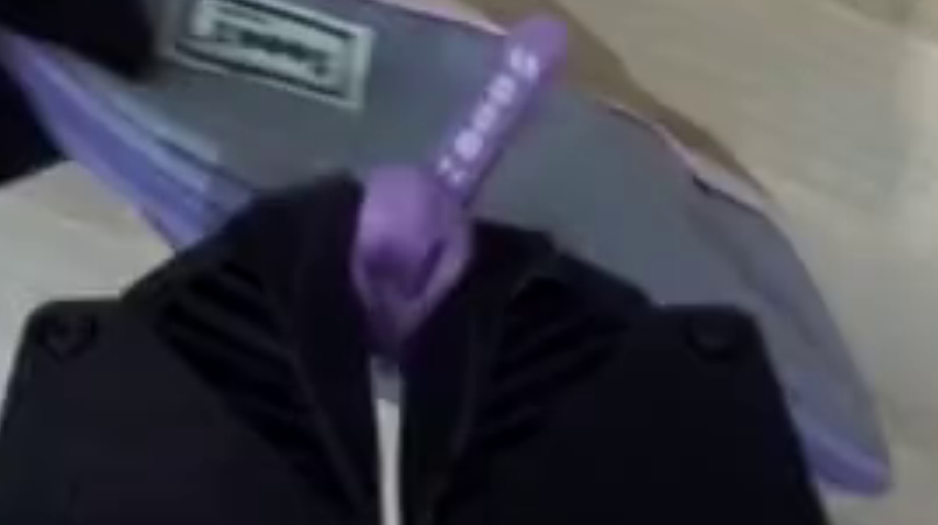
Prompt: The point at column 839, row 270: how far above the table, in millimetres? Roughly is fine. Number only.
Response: 0

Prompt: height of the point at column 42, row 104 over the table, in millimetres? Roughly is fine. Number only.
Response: 126

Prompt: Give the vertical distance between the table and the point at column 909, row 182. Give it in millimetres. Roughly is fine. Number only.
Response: 0

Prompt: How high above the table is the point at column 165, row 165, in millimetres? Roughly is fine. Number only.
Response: 128

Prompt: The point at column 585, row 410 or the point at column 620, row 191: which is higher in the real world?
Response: point at column 585, row 410

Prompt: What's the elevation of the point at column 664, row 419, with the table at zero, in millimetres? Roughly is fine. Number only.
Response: 219

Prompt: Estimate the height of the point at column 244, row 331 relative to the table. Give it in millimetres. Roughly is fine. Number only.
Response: 205

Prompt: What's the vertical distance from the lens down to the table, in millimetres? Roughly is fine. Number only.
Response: 326

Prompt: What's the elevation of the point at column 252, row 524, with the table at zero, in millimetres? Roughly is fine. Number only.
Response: 234

